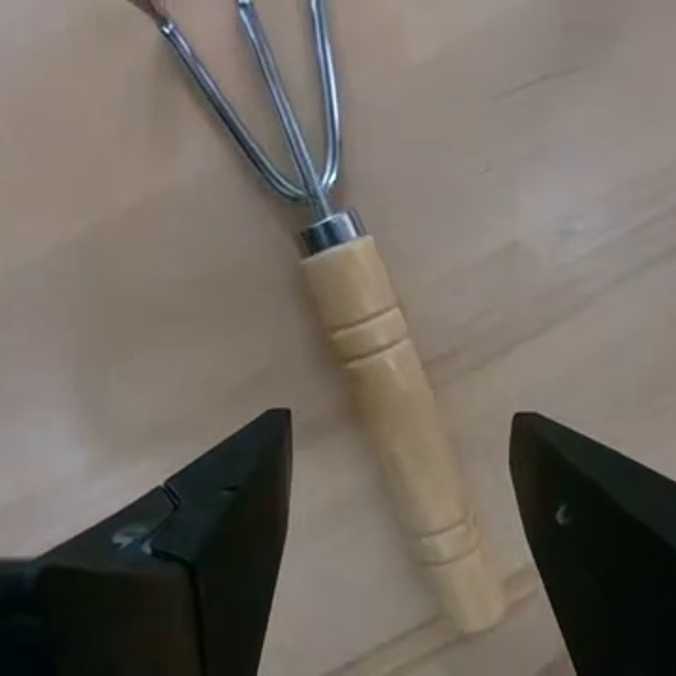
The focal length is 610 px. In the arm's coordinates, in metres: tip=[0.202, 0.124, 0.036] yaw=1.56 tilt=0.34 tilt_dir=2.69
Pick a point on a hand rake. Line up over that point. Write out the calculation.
Hand rake: pixel (382, 414)
Where the gripper would land: (372, 420)
Error right in the picture: about 0.002 m
Error up in the picture: about 0.002 m
Picture right, in the arm's axes = (cos(yaw), sin(yaw)) = (cos(1.56), sin(1.56)) = (0.011, 1.000)
Picture up, in the arm's axes = (-sin(yaw), cos(yaw)) = (-1.000, 0.011)
Move = error right * picture right + error up * picture up = 0.002 * (0.011, 1.000) + 0.002 * (-1.000, 0.011) = (-0.002, 0.002) m
Goal = tip + move = (0.202, 0.124) + (-0.002, 0.002) = (0.200, 0.126) m
Distance to move = sqrt((-0.002)^2 + 0.002^2) = 0.003 m
Lined up before moving (within 0.02 m)? 0.003 < 0.02, so yes
